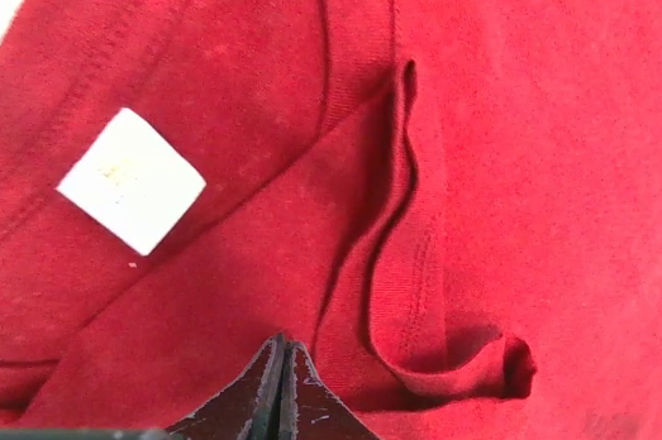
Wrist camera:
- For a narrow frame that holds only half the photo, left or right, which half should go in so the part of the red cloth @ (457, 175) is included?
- Right
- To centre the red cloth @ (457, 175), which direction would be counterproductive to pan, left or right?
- Left
